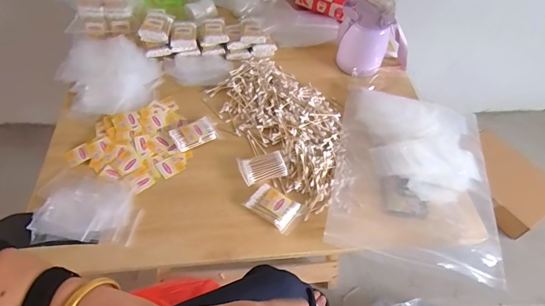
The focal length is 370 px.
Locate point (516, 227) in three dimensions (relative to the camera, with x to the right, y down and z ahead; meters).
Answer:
(0.782, 0.237, 1.200)

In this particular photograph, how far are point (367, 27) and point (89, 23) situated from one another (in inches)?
24.17

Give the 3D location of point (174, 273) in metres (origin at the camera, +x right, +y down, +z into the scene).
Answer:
(-0.149, 0.183, 0.568)

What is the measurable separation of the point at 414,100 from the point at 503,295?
0.714 meters

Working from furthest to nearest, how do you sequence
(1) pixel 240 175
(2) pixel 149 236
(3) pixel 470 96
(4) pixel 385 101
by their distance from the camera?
1. (3) pixel 470 96
2. (4) pixel 385 101
3. (1) pixel 240 175
4. (2) pixel 149 236

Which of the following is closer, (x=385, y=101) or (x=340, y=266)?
(x=385, y=101)

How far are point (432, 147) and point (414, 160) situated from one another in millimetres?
54

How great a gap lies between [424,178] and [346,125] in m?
0.177

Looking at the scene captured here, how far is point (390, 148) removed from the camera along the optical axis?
0.699m

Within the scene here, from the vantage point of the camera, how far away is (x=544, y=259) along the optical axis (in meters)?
1.228

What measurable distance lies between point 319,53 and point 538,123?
3.945 ft

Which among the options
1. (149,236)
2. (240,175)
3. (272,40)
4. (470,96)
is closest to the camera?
(149,236)

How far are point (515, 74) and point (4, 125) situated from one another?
1.935m

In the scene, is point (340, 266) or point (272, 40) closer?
point (272, 40)

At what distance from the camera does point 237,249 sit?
0.589 metres

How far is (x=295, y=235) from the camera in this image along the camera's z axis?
2.015 feet

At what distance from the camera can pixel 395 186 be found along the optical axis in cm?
66.2

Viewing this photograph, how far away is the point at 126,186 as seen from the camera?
63.2 cm

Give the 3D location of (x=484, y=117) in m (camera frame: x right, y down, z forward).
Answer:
(0.870, -0.145, 1.539)

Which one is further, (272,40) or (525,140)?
(525,140)

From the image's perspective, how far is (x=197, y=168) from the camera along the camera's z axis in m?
0.681

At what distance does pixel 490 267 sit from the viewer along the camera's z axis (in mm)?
576

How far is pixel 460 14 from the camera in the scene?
1363 mm
